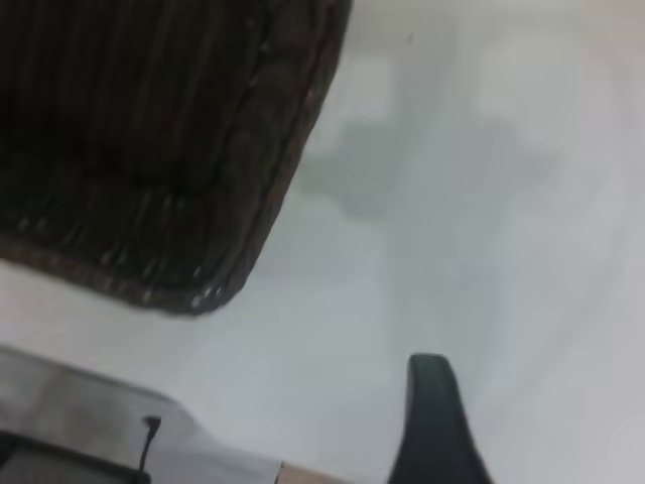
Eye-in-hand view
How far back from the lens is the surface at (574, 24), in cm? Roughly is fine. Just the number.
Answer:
36
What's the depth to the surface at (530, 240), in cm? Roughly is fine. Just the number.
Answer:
40
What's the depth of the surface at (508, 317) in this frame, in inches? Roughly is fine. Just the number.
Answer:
16
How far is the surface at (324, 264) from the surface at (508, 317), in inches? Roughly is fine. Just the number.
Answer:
5
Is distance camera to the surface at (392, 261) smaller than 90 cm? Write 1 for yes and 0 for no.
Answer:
1
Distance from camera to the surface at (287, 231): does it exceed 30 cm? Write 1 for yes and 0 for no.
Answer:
1
